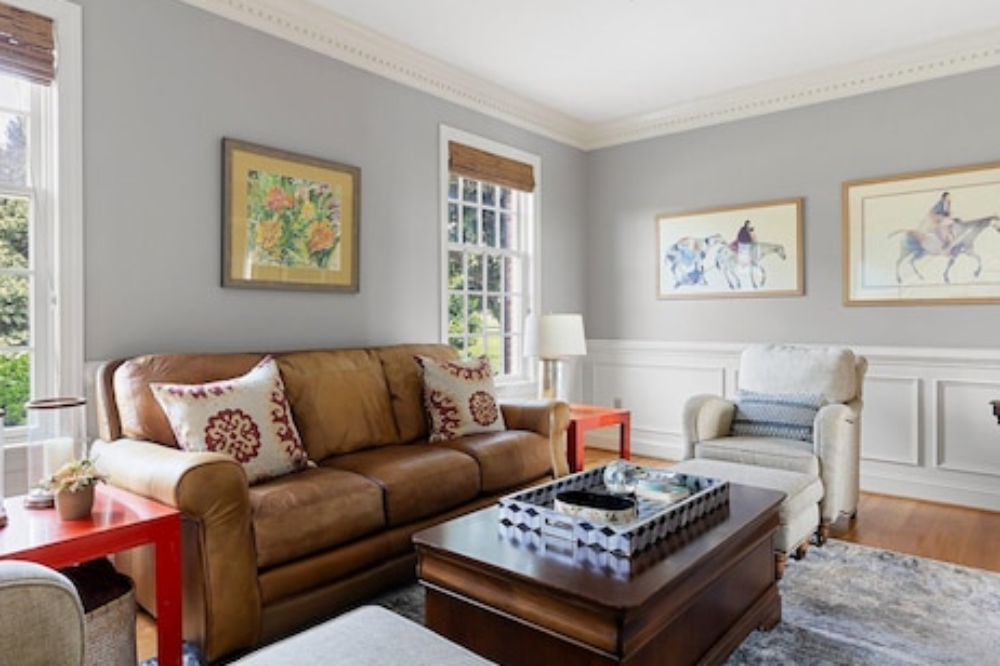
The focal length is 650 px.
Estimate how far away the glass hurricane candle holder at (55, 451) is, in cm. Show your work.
Endpoints: (51, 397), (51, 506)
Physical size: about 34.7 cm
Size in the image = 506 - 397 = 109 px
Distance = focal length * physical size / size in the image = 650 * 34.7 / 109 = 206.9 cm
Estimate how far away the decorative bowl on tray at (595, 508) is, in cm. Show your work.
Endpoints: (554, 501), (637, 509)
Physical size: about 24.2 cm
Size in the image = sqrt((637 - 554)^2 + (509 - 501)^2) = 83 px
Distance = focal length * physical size / size in the image = 650 * 24.2 / 83 = 189.5 cm
